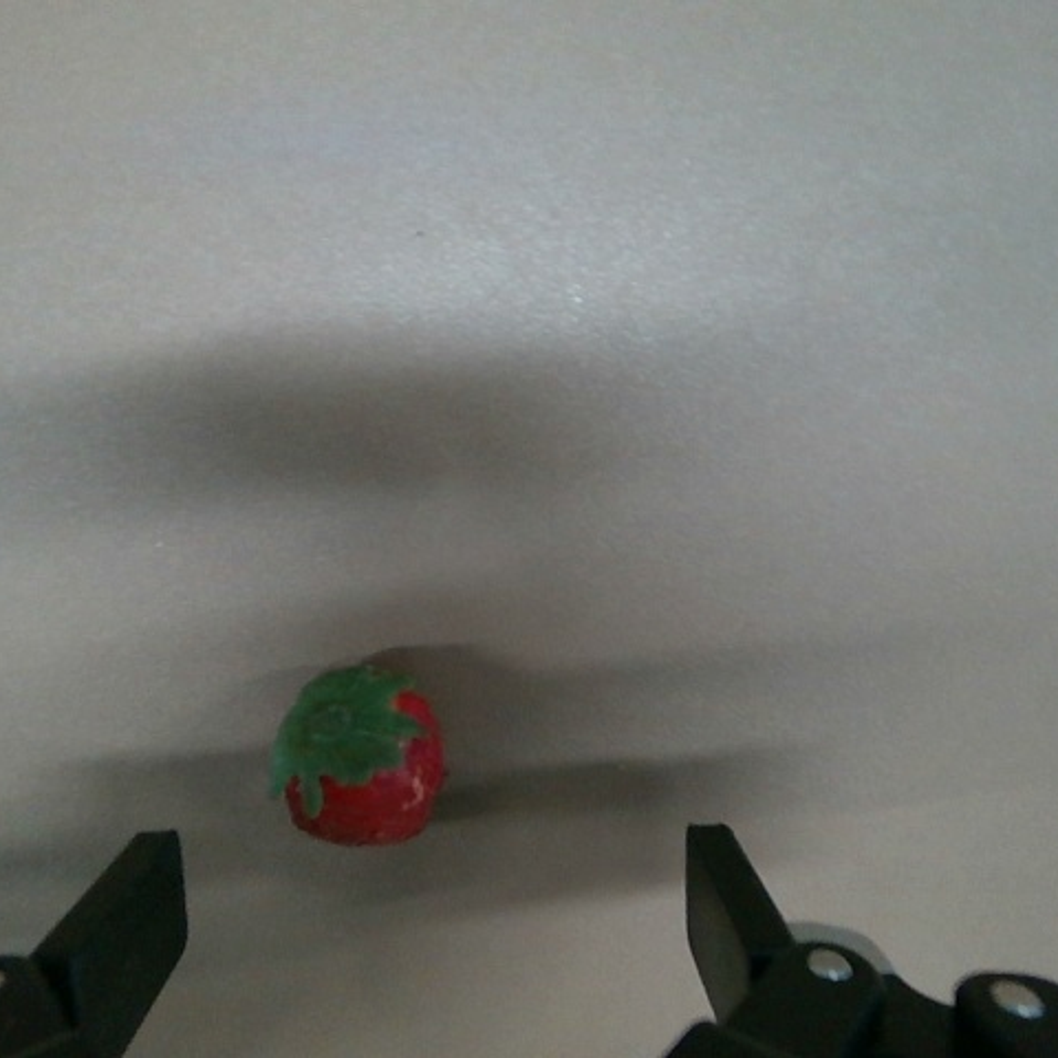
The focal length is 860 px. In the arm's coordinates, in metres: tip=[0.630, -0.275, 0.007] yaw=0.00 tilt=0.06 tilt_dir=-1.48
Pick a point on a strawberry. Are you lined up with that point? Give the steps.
Strawberry: at (358, 750)
Spot straight below the gripper: (439, 811)
Error right in the image ≈ -0.013 m
Error up in the image ≈ 0.023 m
Image right, in the arm's axes = (cos(yaw), sin(yaw)) = (cos(0.00), sin(0.00)) = (1.000, 0.000)
Image up, in the arm's axes = (-sin(yaw), cos(yaw)) = (0.000, 1.000)
Move = error right × image right + error up × image up = -0.013 × (1.000, 0.000) + 0.023 × (0.000, 1.000) = (-0.013, 0.023) m
Goal = tip + move = (0.630, -0.275) + (-0.013, 0.023) = (0.617, -0.252) m
Distance to move = √((-0.013)² + 0.023²) = 0.026 m
Lined up (within 0.02 m)? 0.026 ≥ 0.02, so no
